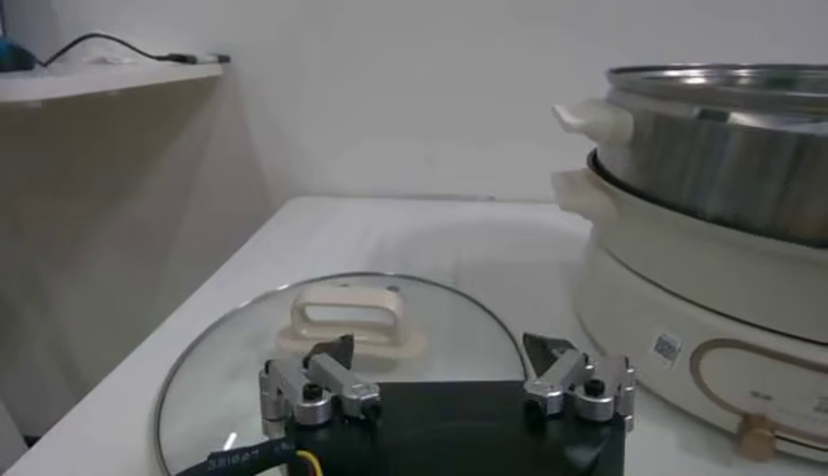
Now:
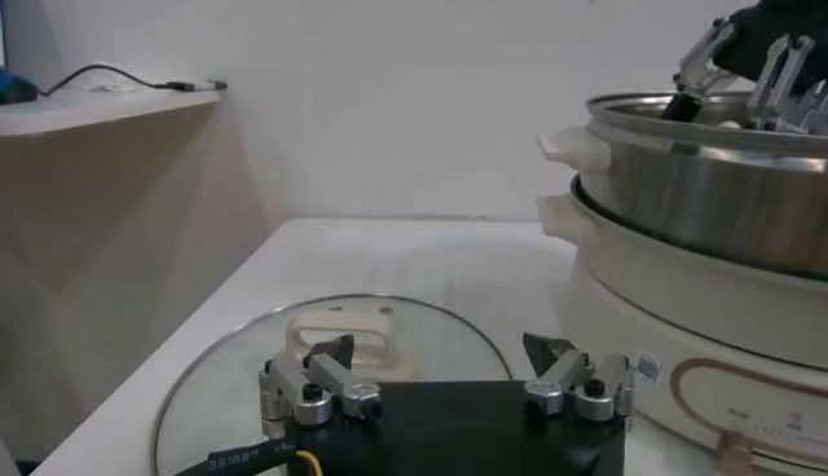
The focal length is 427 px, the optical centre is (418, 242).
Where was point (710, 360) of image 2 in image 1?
[733, 340]
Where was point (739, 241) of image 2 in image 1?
[771, 214]
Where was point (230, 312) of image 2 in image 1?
[234, 289]
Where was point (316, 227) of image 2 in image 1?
[321, 205]
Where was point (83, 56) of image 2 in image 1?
[81, 24]
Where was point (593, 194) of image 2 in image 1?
[611, 168]
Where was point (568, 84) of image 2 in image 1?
[582, 59]
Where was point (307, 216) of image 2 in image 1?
[312, 195]
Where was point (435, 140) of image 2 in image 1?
[443, 117]
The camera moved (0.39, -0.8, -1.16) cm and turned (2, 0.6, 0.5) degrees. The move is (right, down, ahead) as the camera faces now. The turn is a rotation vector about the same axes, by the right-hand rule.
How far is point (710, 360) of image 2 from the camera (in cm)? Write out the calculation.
Same point in image 1: (733, 340)
Lens distortion: small
Without the rotation = (733, 340) rotated by (-2, -0.6, -0.5) degrees = (730, 352)
Disparity in x = 730 - 710 = 20 px
Pixels from centre = 730 - 418 = 312 px
Depth = (focal length × move right - pixels from centre × move ahead) / disparity = (427 × 0.39 - 312 × (-1.16)) / 20 = (166.53 - (-361.92)) / 20 = 528.45 / 20 = 26.4 cm
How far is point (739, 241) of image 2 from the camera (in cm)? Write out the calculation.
Same point in image 1: (771, 214)
Lens distortion: small
Without the rotation = (771, 214) rotated by (-2, -0.6, -0.5) degrees = (763, 226)
Disparity in x = 763 - 739 = 24 px
Pixels from centre = 763 - 418 = 345 px
Depth = (focal length × move right - pixels from centre × move ahead) / disparity = (427 × 0.39 - 345 × (-1.16)) / 24 = (166.53 - (-400.2)) / 24 = 566.73 / 24 = 23.6 cm
